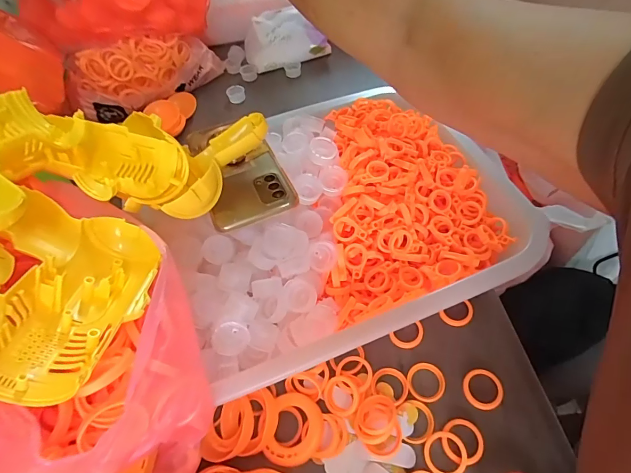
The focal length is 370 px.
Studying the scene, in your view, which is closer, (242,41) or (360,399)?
(360,399)

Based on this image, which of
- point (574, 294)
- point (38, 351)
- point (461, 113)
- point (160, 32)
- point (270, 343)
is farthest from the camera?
point (574, 294)

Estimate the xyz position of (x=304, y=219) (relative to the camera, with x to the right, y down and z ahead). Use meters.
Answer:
(-0.010, -0.017, 0.366)

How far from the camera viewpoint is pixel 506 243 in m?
0.36

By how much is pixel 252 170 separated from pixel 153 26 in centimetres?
36.0

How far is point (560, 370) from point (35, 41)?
935mm

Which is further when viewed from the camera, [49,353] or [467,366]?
[467,366]

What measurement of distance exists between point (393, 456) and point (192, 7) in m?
0.63

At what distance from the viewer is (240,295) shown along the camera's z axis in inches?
12.92

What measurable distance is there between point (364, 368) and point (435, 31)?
0.29 meters

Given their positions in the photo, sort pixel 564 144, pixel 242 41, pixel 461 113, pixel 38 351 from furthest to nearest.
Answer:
pixel 242 41, pixel 461 113, pixel 38 351, pixel 564 144

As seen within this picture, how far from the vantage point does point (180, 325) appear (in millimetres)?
264

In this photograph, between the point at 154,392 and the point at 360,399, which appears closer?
the point at 154,392

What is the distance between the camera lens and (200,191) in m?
0.30

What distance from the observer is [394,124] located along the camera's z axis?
40.7 cm

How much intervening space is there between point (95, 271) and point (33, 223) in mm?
54

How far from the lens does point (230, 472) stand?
1.026 ft

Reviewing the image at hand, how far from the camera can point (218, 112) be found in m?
0.63

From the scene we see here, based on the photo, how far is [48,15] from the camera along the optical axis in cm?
56.8

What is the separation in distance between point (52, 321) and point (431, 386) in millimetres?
311

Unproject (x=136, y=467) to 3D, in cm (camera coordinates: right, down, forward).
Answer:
(-11.0, 14.3, 23.6)

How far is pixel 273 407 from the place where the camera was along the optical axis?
337 millimetres

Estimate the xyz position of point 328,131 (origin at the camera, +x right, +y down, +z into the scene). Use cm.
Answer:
(1.6, -12.6, 44.3)
